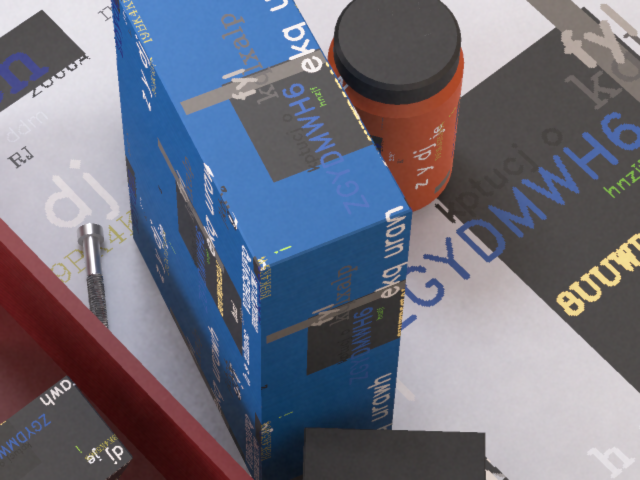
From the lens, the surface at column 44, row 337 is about 112.0 centimetres away.
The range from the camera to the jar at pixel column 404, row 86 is 108.4 centimetres.
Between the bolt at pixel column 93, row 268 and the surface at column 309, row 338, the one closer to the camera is the surface at column 309, row 338.
